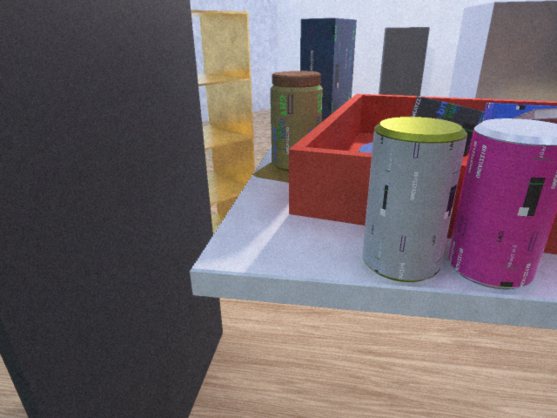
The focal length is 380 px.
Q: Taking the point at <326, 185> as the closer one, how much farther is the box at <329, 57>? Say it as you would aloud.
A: two hundred fifty millimetres
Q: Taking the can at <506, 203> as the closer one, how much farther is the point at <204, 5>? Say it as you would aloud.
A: three thousand three hundred sixty-two millimetres
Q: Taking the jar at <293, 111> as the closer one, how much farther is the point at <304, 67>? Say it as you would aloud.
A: one hundred fifty-nine millimetres
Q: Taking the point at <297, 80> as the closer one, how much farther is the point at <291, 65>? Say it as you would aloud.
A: three thousand eight hundred twelve millimetres
